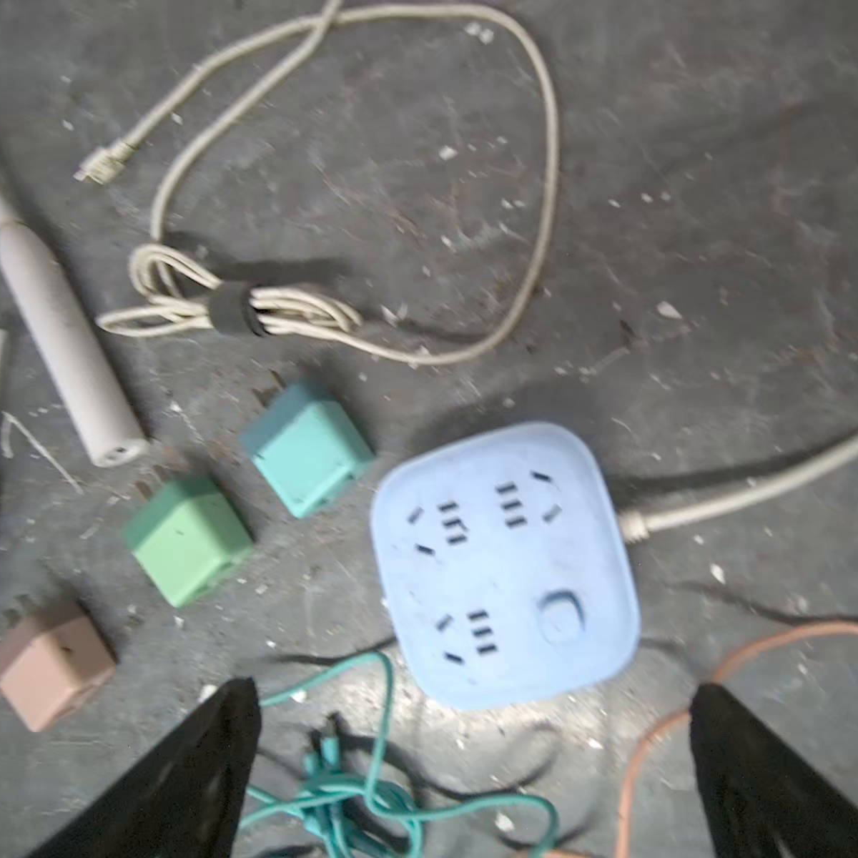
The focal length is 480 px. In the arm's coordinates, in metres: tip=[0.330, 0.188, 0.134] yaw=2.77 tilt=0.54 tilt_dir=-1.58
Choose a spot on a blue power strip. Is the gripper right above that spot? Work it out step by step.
Blue power strip: pixel (505, 565)
Where the gripper would land: (532, 580)
Gap right in the picture ≈ -0.011 m
Gap up in the picture ≈ 0.005 m
Picture right, in the arm's axes = (cos(yaw), sin(yaw)) = (cos(2.77), sin(2.77)) = (-0.932, 0.363)
Picture up, in the arm's axes = (-sin(yaw), cos(yaw)) = (-0.363, -0.932)
Move = gap right × picture right + gap up × picture up = -0.011 × (-0.932, 0.363) + 0.005 × (-0.363, -0.932) = (0.008, -0.009) m
New position = tip + move = (0.330, 0.188) + (0.008, -0.009) = (0.338, 0.179) m
Length of the move = √(0.008² + (-0.009)²) = 0.012 m
Lined up (within 0.02 m)? 0.012 < 0.02, so yes
